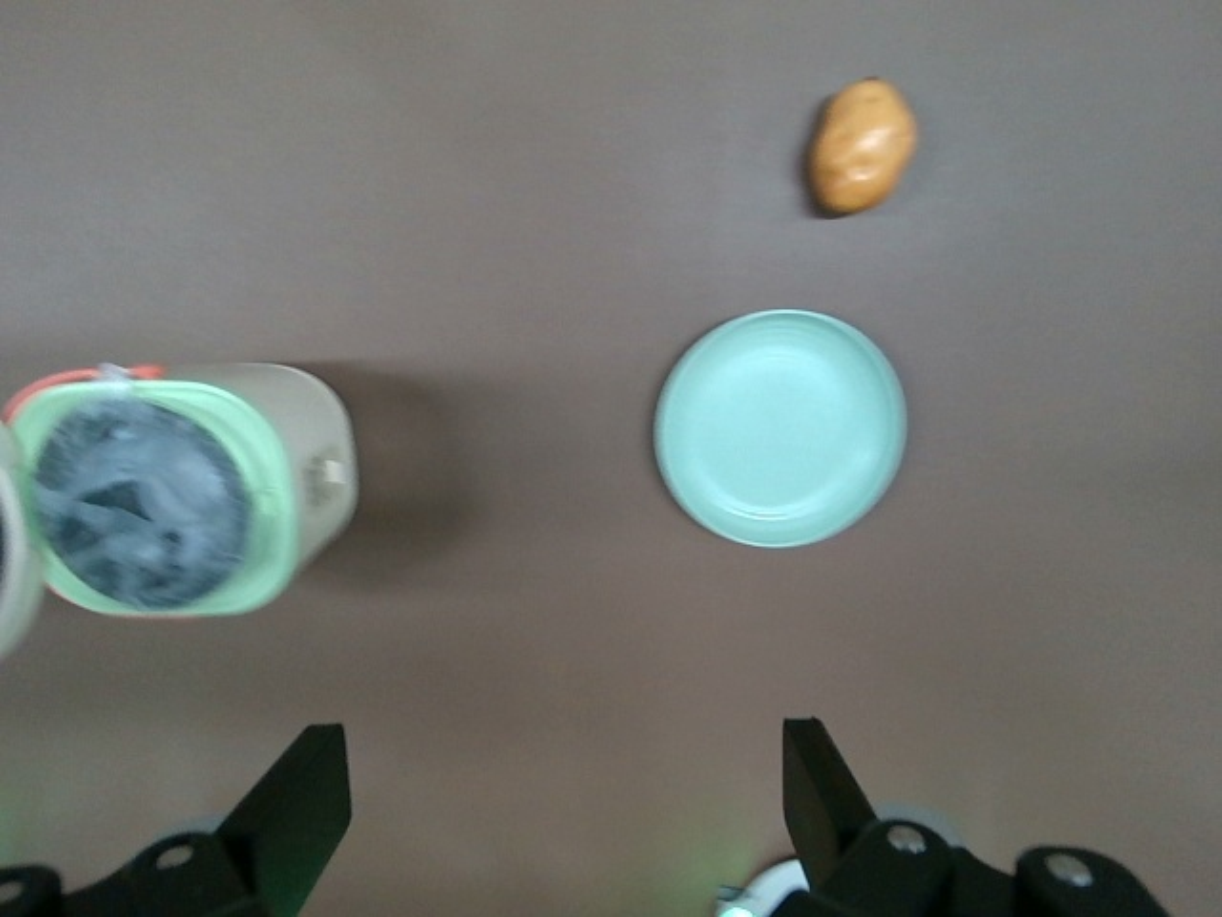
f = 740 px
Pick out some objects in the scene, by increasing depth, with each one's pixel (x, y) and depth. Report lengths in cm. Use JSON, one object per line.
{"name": "small trash can", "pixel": [178, 491], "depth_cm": 45.9}
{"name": "white round object", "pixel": [21, 583], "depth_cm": 46.0}
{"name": "brown potato", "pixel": [863, 142], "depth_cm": 52.0}
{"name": "white round object", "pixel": [312, 425], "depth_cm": 54.3}
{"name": "turquoise plate", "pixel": [779, 428], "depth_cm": 61.4}

